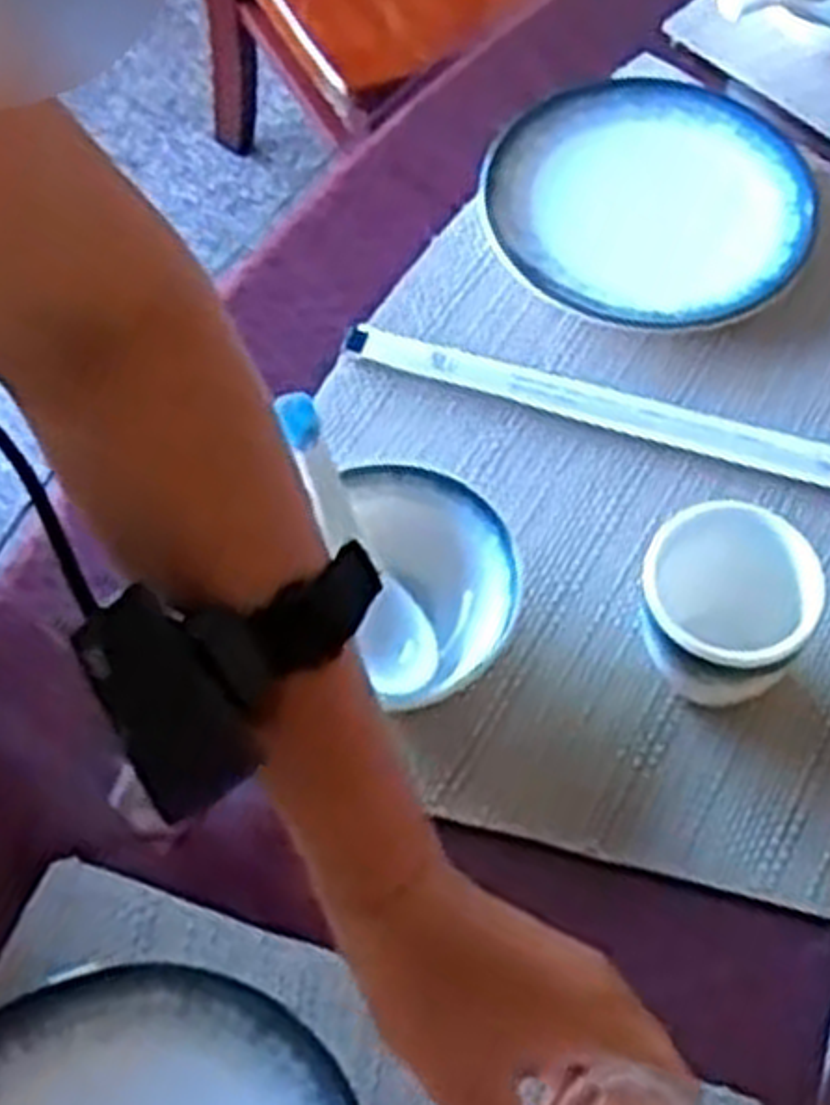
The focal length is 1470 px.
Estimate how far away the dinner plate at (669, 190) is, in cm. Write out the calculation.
Endpoints: (479, 198), (819, 198)
True size ~ 18.4 cm
Size in the image = 819 - 479 = 340 px
Distance from the camera = focal length * true size / size in the image = 1470 * 18.4 / 340 = 79.6 cm
